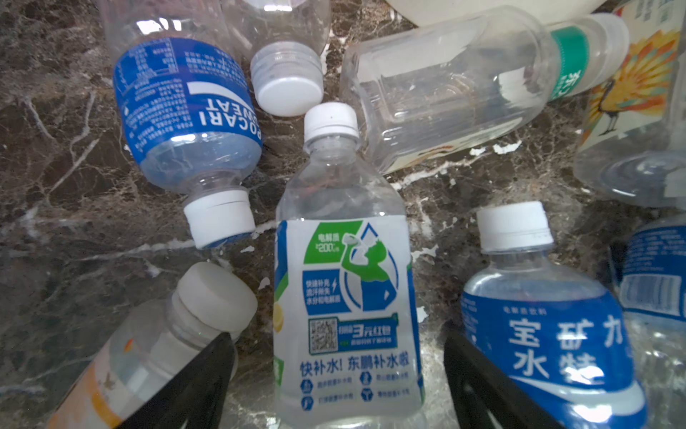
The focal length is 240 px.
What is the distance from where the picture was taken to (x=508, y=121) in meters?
0.125

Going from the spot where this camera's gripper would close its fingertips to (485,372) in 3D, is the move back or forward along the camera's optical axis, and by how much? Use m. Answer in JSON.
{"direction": "back", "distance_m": 0.023}

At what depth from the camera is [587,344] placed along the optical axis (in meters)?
0.092

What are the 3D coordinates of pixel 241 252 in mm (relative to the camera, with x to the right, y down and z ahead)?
(-62, 28, 158)

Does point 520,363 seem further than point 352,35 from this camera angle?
No

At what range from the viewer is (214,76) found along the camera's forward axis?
0.115 m

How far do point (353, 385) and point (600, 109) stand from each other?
0.654 feet

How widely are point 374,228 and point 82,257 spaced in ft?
0.622

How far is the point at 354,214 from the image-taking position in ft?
0.317

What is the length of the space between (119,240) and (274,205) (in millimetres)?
103

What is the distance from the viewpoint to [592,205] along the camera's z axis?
16.7 centimetres

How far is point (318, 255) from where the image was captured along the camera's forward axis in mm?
92

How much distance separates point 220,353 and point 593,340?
0.140m

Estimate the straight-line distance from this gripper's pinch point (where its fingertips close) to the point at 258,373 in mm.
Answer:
84

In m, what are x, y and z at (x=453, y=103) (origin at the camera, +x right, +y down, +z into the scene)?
(0.057, -0.047, 0.117)

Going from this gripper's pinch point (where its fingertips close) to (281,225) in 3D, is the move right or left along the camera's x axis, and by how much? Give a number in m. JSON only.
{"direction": "left", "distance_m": 0.022}

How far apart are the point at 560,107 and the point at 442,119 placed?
133mm

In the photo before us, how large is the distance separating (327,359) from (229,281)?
0.068 metres

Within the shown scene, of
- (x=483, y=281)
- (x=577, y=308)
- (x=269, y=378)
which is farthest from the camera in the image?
(x=269, y=378)

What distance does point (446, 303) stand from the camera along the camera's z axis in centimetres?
15.6

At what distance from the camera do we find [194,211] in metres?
0.116

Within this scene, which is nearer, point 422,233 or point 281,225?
point 281,225

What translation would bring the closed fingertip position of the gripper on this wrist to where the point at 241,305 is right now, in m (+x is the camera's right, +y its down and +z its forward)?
(-0.046, -0.006, 0.024)

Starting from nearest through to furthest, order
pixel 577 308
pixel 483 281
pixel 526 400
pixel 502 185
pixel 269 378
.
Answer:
pixel 526 400 < pixel 577 308 < pixel 483 281 < pixel 269 378 < pixel 502 185

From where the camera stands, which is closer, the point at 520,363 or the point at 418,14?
the point at 520,363

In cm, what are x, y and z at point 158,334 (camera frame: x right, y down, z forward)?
(-7.6, 5.1, 10.4)

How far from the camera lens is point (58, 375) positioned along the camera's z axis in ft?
0.477
